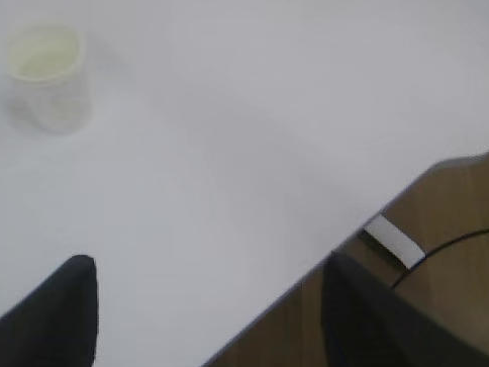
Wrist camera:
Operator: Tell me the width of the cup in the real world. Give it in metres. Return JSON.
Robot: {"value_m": 0.059}
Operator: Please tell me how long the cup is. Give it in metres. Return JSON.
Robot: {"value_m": 0.095}
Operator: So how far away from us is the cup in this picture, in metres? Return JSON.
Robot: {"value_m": 0.456}
